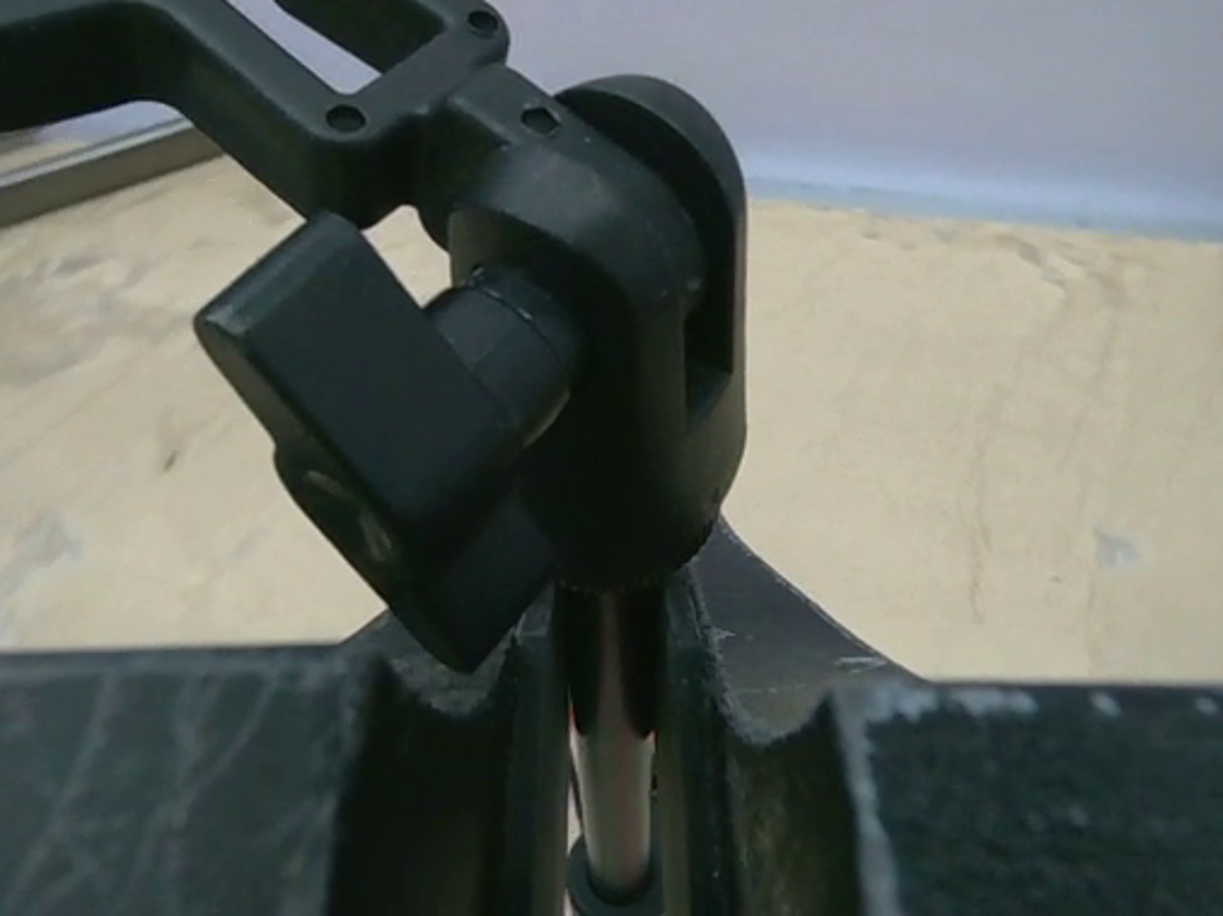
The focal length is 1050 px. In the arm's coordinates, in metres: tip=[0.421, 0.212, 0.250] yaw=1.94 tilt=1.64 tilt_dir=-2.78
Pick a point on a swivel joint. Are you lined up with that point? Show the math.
Swivel joint: pixel (603, 337)
Going straight down, the gripper lands at: (605, 536)
Gap right in the picture: about 0.005 m
Gap up in the picture: about -0.020 m (measured parallel to the ground, though from here the point appears above the landing spot)
Picture right, in the arm's axes = (cos(yaw), sin(yaw)) = (cos(1.94), sin(1.94)) = (-0.361, 0.933)
Picture up, in the arm's axes = (-sin(yaw), cos(yaw)) = (-0.933, -0.361)
Move = gap right * picture right + gap up * picture up = 0.005 * (-0.361, 0.933) + (-0.020) * (-0.933, -0.361) = (0.017, 0.012) m
New position = tip + move = (0.421, 0.212) + (0.017, 0.012) = (0.438, 0.224) m
Length of the move = sqrt(0.017^2 + 0.012^2) = 0.021 m
Lined up (within 0.02 m)? 0.021 >= 0.02, so no
